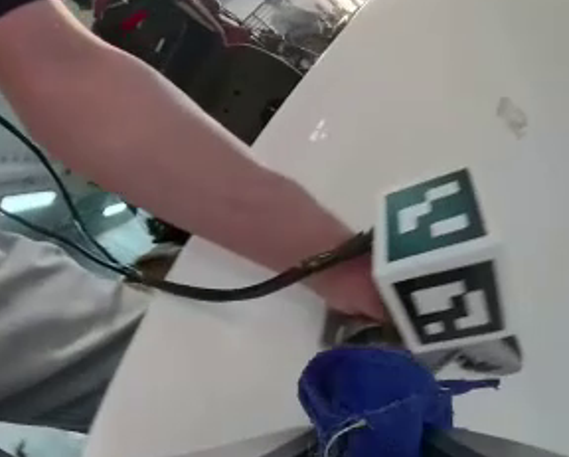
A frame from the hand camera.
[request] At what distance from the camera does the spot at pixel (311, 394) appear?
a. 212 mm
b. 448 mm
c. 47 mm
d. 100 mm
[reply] d.
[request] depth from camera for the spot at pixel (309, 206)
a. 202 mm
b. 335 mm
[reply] a.
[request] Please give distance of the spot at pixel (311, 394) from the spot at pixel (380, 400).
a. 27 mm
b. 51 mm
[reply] a.
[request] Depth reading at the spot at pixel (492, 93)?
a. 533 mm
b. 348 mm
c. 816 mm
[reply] b.
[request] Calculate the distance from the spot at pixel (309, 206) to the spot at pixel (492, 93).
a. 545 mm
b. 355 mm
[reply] b.
